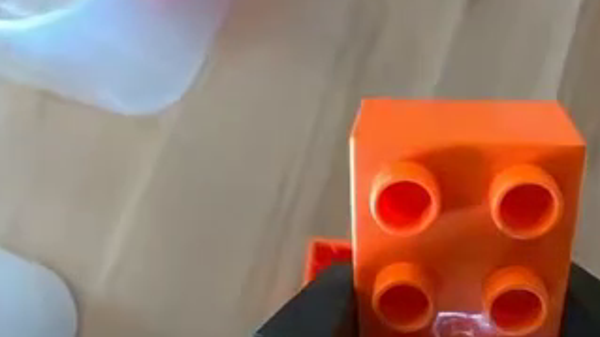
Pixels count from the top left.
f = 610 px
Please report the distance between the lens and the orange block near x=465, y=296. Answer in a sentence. The z-distance from the camera to the orange block near x=465, y=296 is 8.4 centimetres.
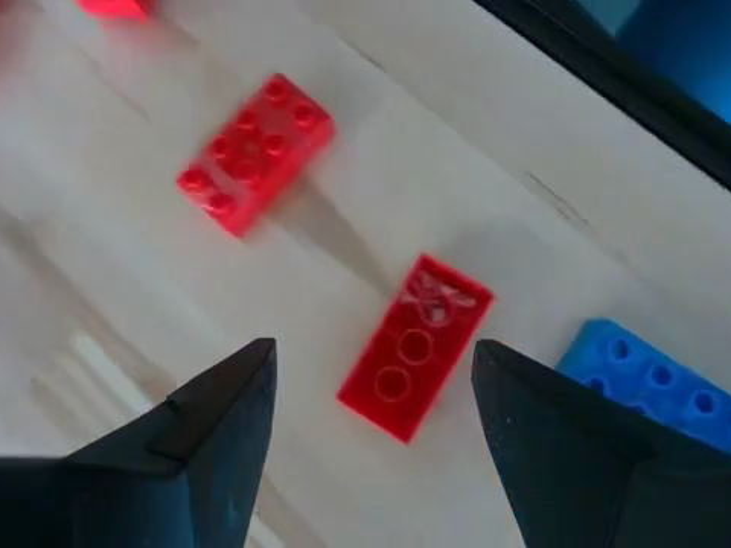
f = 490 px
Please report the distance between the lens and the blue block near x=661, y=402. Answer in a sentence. The z-distance from the camera to the blue block near x=661, y=402 is 17.7 centimetres.
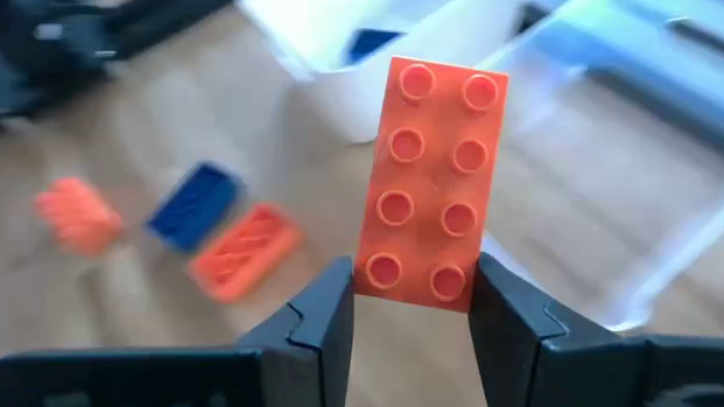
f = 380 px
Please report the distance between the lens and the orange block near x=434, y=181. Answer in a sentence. The z-distance from the camera to the orange block near x=434, y=181 is 9.9 centimetres.
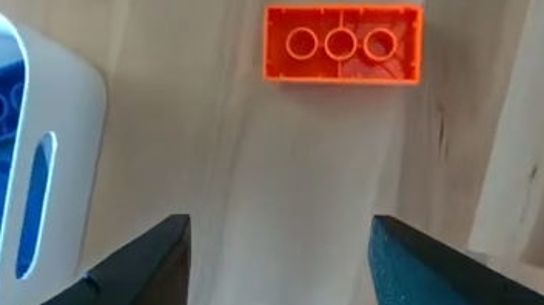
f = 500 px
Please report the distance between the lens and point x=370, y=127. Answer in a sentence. The z-distance from the camera to point x=370, y=127 is 23.0 centimetres.
